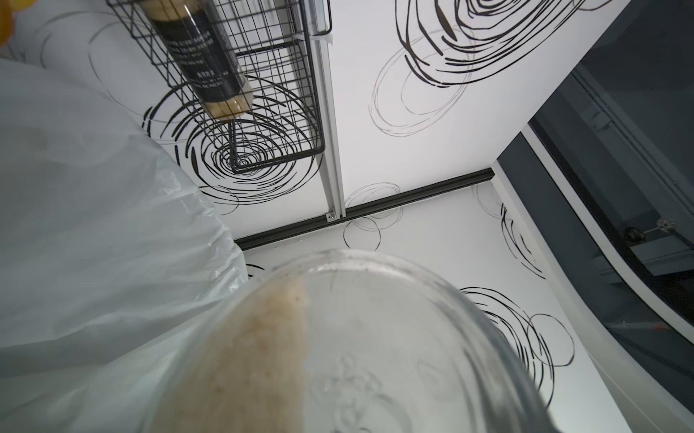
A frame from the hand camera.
I'd like to know the distance between the crinkled white liner near x=94, y=224 and the surface at x=121, y=61. [centimetres]
25.5 centimeters
dist the surface at x=76, y=304 to the surface at x=158, y=83? [centimetres]
27.1 centimeters
How far does the camera sit from the crinkled white liner near x=94, y=224? [centimetres]
14.6 centimeters
Who's farther from the camera here, the surface at x=158, y=83 or the surface at x=504, y=130?
the surface at x=504, y=130
